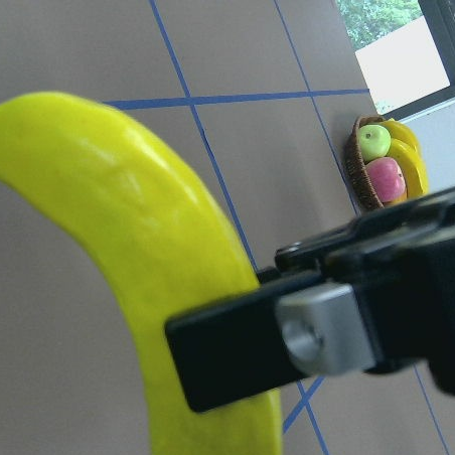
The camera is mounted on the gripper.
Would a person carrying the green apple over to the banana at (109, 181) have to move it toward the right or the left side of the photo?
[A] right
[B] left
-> [B]
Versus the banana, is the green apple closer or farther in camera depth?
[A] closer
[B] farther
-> [B]
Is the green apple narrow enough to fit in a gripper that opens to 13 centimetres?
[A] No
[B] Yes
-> [B]
